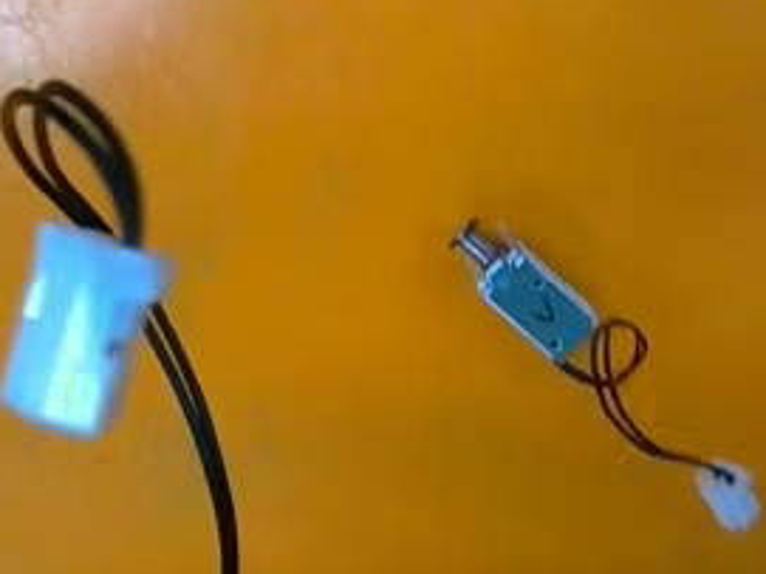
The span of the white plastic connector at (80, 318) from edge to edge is 2 centimetres.
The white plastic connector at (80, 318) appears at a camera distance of 21 centimetres.
